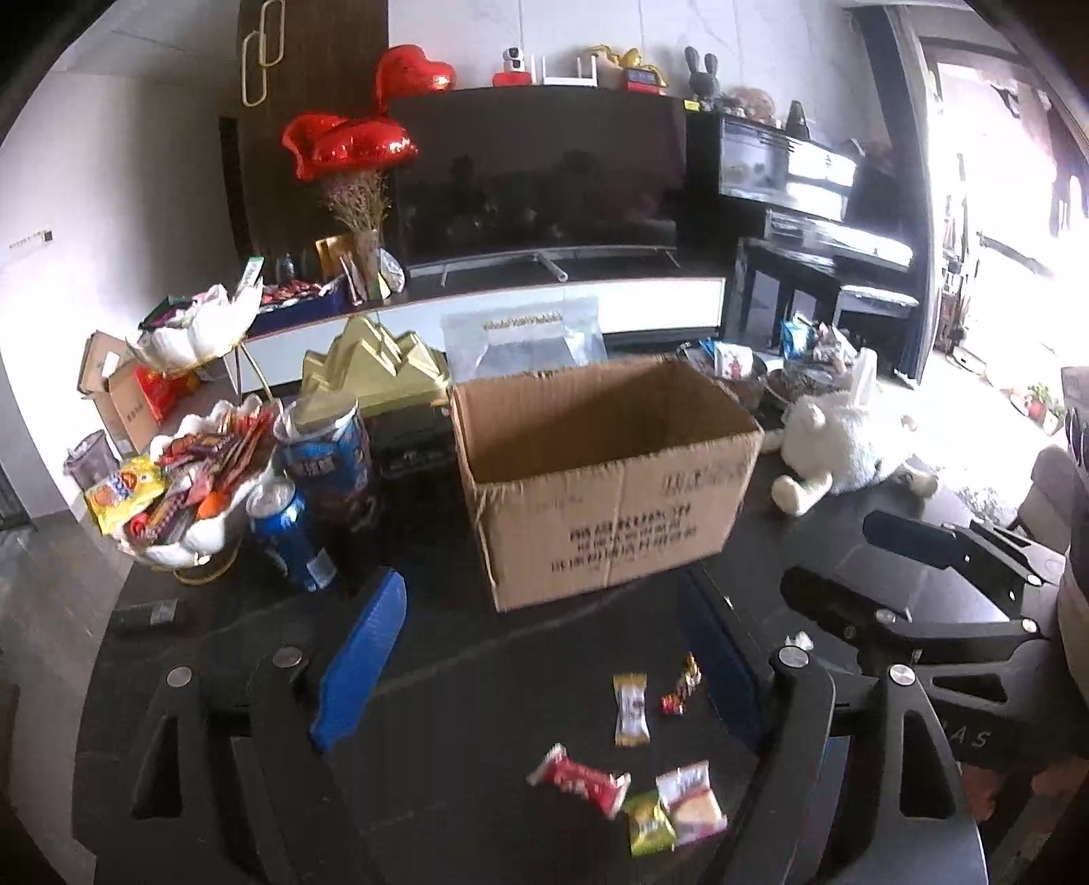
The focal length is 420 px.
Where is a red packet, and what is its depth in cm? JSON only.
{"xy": [579, 780], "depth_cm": 22.4}
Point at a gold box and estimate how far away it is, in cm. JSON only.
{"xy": [371, 372], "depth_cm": 46.9}
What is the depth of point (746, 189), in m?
1.338
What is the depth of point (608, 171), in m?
1.367
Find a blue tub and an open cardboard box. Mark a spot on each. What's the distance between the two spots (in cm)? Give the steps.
Blue tub: pixel (327, 457), depth ≈ 36.7 cm
Open cardboard box: pixel (606, 470), depth ≈ 28.8 cm
Gap across the image ≈ 25.1 cm
Depth gap = 36.7 - 28.8 = 7.9 cm
Distance = sqrt(gap across the image^2 + depth gap^2) = sqrt(25.1^2 + 7.9^2) = 26.3 cm
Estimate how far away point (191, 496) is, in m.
0.332
